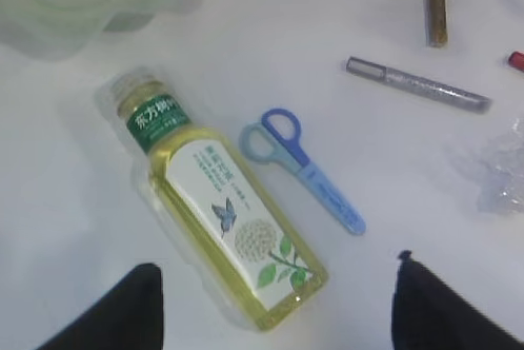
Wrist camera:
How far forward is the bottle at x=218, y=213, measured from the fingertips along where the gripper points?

0.201 m.

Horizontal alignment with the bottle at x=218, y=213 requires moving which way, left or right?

Left.

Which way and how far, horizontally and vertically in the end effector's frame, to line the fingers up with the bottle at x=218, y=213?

Left by 0.037 m and down by 0.079 m.

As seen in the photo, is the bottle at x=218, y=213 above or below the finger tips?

Above.

